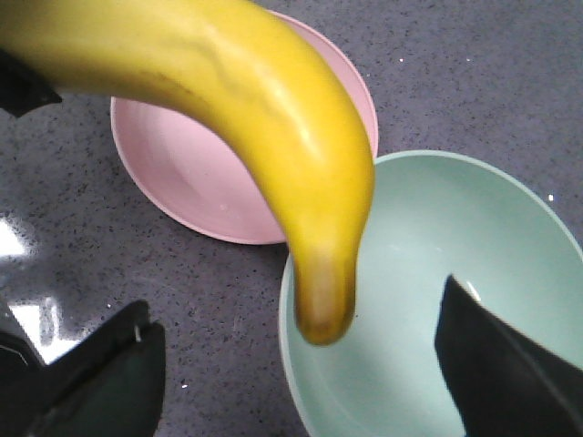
Input: How far into the scene is the surface at (113, 370), counting from the camera?
Output: Approx. 8.9 centimeters
Input: How far back from the surface at (208, 44) is the surface at (247, 375) along the optical axis?
Output: Approx. 17.4 centimeters
Input: Depth of the surface at (181, 54) from the viewer?
Output: Approx. 12.6 centimeters
Input: Find the depth of the surface at (420, 352).
Output: Approx. 32.2 centimeters
Input: Determine whether the surface at (128, 419) is positioned farther from the camera than the surface at (562, 345).
Output: No
